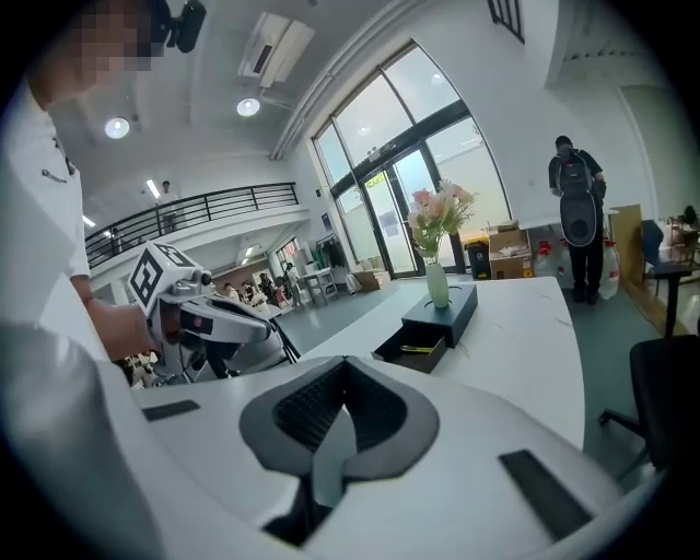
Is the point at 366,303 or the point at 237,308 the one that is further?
the point at 366,303

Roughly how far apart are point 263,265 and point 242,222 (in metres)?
2.37

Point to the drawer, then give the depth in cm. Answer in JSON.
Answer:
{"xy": [412, 351], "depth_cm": 38.5}

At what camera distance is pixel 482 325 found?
14.61 inches

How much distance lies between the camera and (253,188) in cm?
393.2

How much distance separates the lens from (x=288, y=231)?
5308 mm

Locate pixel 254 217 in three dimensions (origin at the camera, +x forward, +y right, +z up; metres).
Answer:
(3.736, -2.376, 1.502)

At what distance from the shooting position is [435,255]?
0.39 meters

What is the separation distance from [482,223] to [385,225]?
1.94m

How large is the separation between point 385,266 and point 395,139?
2679 millimetres

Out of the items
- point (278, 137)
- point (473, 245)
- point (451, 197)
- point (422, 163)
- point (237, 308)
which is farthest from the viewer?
point (278, 137)

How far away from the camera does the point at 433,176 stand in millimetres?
2443

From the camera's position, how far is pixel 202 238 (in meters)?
2.98

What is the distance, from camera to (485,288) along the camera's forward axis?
53.8 cm

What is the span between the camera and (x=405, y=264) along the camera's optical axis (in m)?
3.53

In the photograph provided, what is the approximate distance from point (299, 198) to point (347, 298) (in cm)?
347.7

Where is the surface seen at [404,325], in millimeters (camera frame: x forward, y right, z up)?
(451, 160, -140)

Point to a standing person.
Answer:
[595,254]

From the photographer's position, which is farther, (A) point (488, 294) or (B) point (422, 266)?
(B) point (422, 266)
